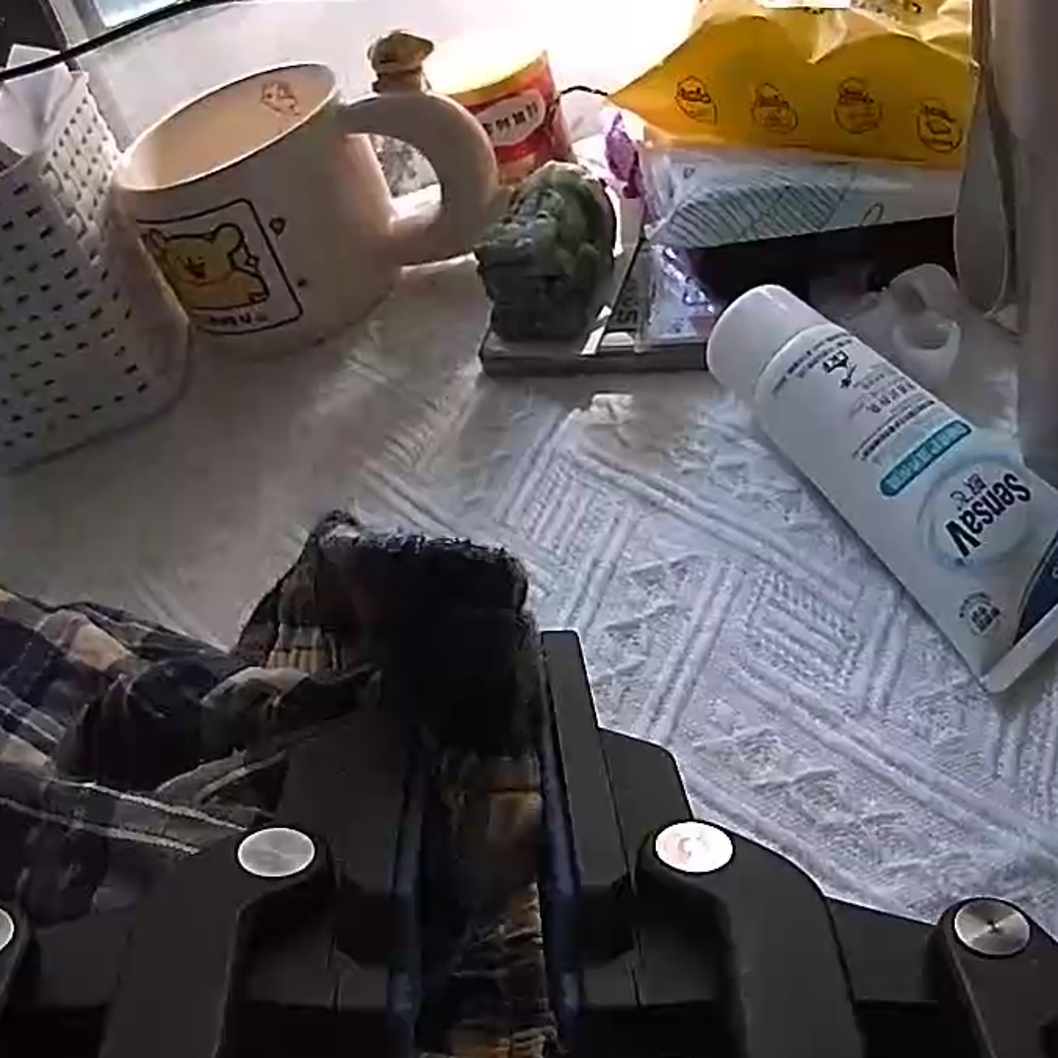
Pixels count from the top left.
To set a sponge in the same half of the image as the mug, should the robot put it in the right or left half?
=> left
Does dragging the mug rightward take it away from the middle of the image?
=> no
